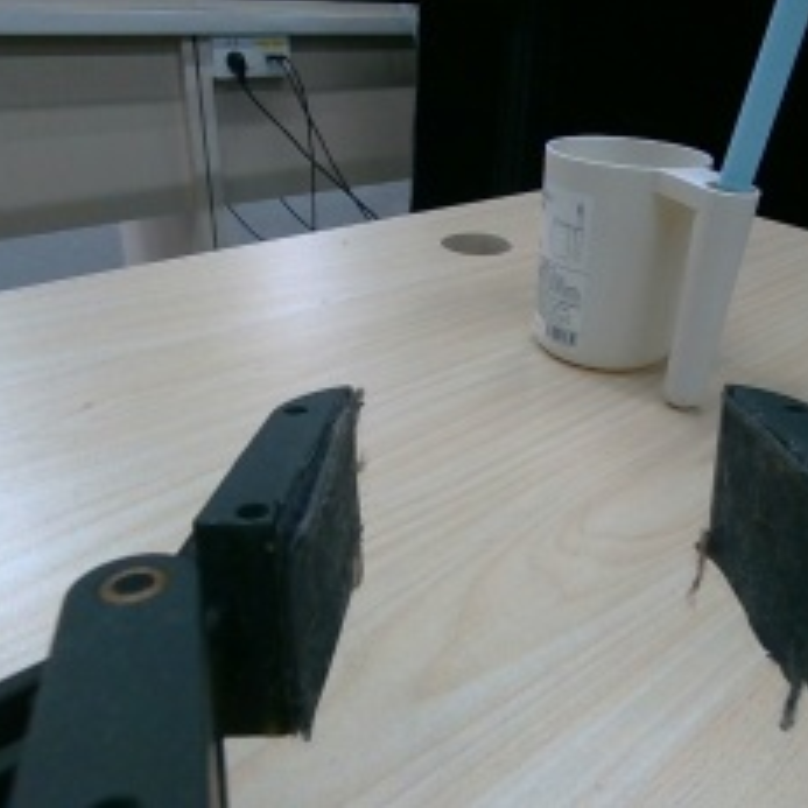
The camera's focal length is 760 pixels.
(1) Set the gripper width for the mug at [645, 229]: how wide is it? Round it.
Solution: approximately 9 cm
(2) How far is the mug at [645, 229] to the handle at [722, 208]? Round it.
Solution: approximately 4 cm
